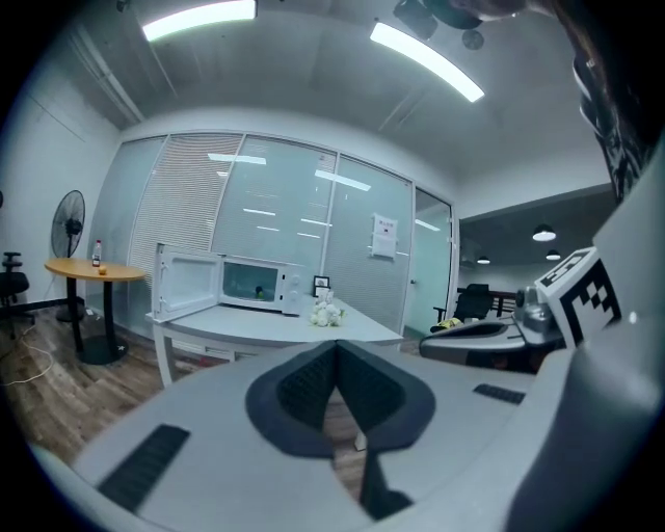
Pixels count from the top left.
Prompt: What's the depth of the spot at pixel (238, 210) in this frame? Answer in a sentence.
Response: The depth of the spot at pixel (238, 210) is 4.3 ft.

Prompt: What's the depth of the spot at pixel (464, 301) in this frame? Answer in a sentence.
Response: The depth of the spot at pixel (464, 301) is 6.1 ft.

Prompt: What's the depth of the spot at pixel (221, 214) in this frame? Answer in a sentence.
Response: The depth of the spot at pixel (221, 214) is 4.1 ft.

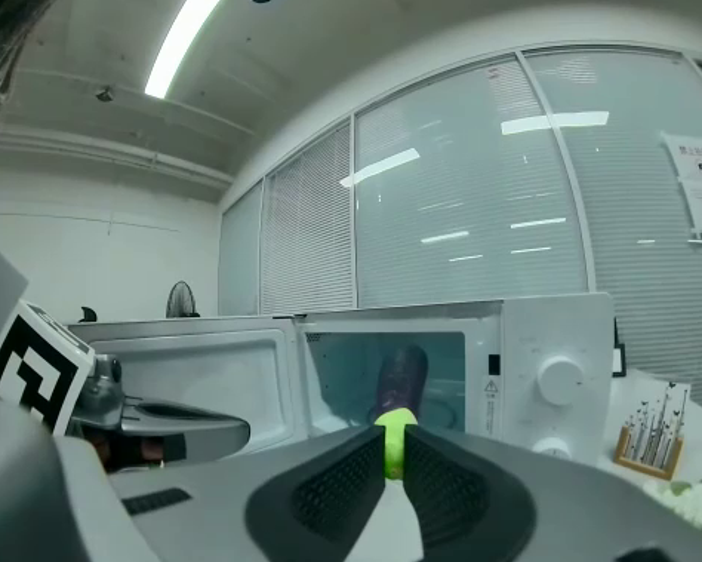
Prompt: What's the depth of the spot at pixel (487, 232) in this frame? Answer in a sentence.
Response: The depth of the spot at pixel (487, 232) is 2.7 ft.

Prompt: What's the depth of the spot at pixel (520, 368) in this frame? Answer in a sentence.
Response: The depth of the spot at pixel (520, 368) is 0.5 ft.

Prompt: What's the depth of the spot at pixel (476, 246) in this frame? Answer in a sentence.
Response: The depth of the spot at pixel (476, 246) is 2.7 ft.

